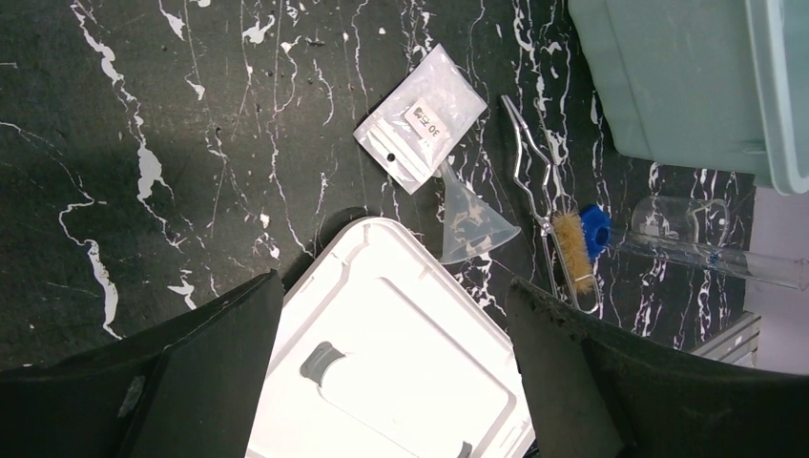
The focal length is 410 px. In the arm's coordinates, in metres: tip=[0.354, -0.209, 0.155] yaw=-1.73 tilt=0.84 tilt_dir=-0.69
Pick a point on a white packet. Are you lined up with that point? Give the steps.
White packet: pixel (417, 126)
Where the gripper would land if lowered straight down: (288, 227)
Error right in the picture ≈ 0.088 m
Error up in the picture ≈ 0.066 m
Picture right, in the arm's axes = (cos(yaw), sin(yaw)) = (cos(-1.73), sin(-1.73)) = (-0.159, -0.987)
Picture up, in the arm's axes = (-sin(yaw), cos(yaw)) = (0.987, -0.159)
Move = error right × picture right + error up × picture up = 0.088 × (-0.159, -0.987) + 0.066 × (0.987, -0.159) = (0.051, -0.097) m
Goal = tip + move = (0.354, -0.209) + (0.051, -0.097) = (0.405, -0.306) m
Distance to move = √(0.051² + (-0.097)²) = 0.110 m
Lined up (within 0.02 m)? 0.110 ≥ 0.02, so no
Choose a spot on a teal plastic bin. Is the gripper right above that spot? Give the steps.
Teal plastic bin: pixel (697, 62)
Where the gripper would land if lowered straight down: (288, 227)
Error right in the picture ≈ 0.278 m
Error up in the picture ≈ 0.115 m
Picture right, in the arm's axes = (cos(yaw), sin(yaw)) = (cos(-1.73), sin(-1.73)) = (-0.159, -0.987)
Picture up, in the arm's axes = (-sin(yaw), cos(yaw)) = (0.987, -0.159)
Move = error right × picture right + error up × picture up = 0.278 × (-0.159, -0.987) + 0.115 × (0.987, -0.159) = (0.069, -0.293) m
Goal = tip + move = (0.354, -0.209) + (0.069, -0.293) = (0.423, -0.502) m
Distance to move = √(0.069² + (-0.293)²) = 0.301 m
Lined up (within 0.02 m)? 0.301 ≥ 0.02, so no
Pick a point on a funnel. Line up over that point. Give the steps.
Funnel: pixel (479, 229)
Where the gripper would land if lowered straight down: (288, 227)
Error right in the picture ≈ 0.157 m
Error up in the picture ≈ -0.013 m
Picture right, in the arm's axes = (cos(yaw), sin(yaw)) = (cos(-1.73), sin(-1.73)) = (-0.159, -0.987)
Picture up, in the arm's axes = (-sin(yaw), cos(yaw)) = (0.987, -0.159)
Move = error right × picture right + error up × picture up = 0.157 × (-0.159, -0.987) + (-0.013) × (0.987, -0.159) = (-0.038, -0.153) m
Goal = tip + move = (0.354, -0.209) + (-0.038, -0.153) = (0.316, -0.362) m
Distance to move = √((-0.038)² + (-0.153)²) = 0.158 m
Lined up already (within 0.02 m)? 0.158 ≥ 0.02, so no
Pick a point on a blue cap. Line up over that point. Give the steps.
Blue cap: pixel (596, 223)
Where the gripper would land if lowered straight down: (288, 227)
Error right in the picture ≈ 0.299 m
Error up in the picture ≈ -0.018 m
Picture right, in the arm's axes = (cos(yaw), sin(yaw)) = (cos(-1.73), sin(-1.73)) = (-0.159, -0.987)
Picture up, in the arm's axes = (-sin(yaw), cos(yaw)) = (0.987, -0.159)
Move = error right × picture right + error up × picture up = 0.299 × (-0.159, -0.987) + (-0.018) × (0.987, -0.159) = (-0.065, -0.292) m
Goal = tip + move = (0.354, -0.209) + (-0.065, -0.292) = (0.289, -0.501) m
Distance to move = √((-0.065)² + (-0.292)²) = 0.299 m
Lined up already (within 0.02 m)? 0.299 ≥ 0.02, so no
